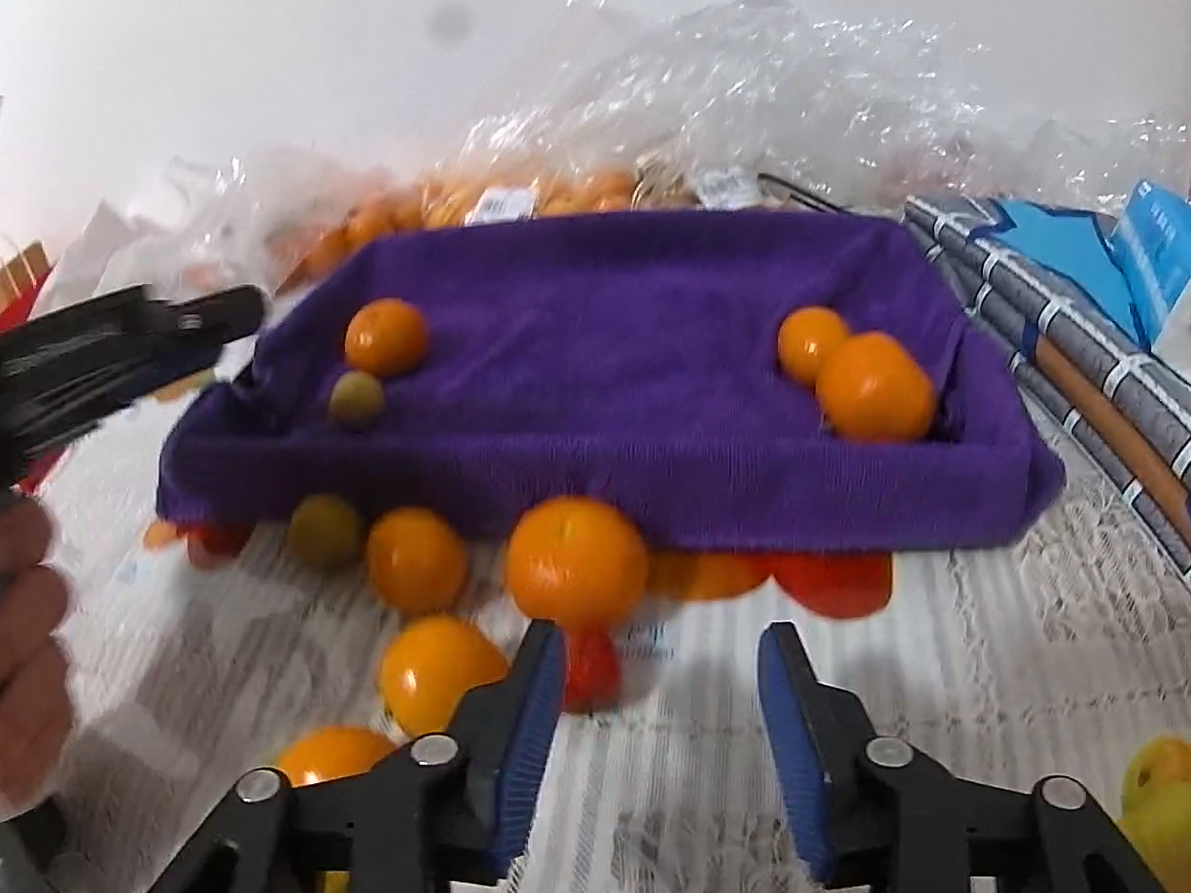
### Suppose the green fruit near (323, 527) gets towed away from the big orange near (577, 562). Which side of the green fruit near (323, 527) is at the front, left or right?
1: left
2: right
1: left

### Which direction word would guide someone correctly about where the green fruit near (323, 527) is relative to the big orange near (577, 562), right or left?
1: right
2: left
2: left

